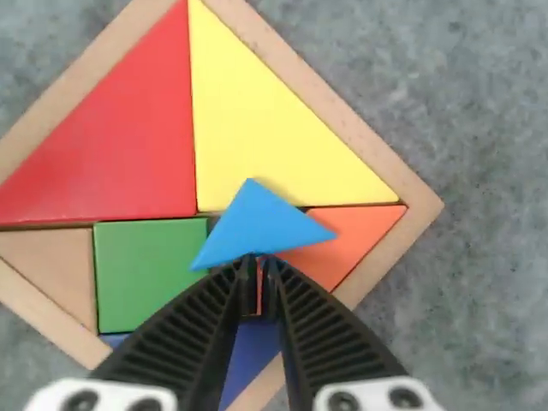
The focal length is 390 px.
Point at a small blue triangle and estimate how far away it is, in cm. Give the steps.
Pixel: (257, 223)
Endpoints: (247, 178), (264, 254)
Size in pixels = sqrt((264 - 247)**2 + (254 - 178)**2) = 78 px
Physical size ~ 2.6 cm
Distance = focal length * physical size / size in pixels = 390 * 2.6 / 78 = 13.0 cm
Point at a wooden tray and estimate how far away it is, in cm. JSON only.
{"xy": [426, 205], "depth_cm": 13.9}
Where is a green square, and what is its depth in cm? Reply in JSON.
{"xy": [151, 270], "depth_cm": 13.1}
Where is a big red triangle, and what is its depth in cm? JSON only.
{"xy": [120, 145], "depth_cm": 12.7}
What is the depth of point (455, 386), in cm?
15.2
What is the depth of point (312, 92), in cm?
13.2
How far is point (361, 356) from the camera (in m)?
0.085
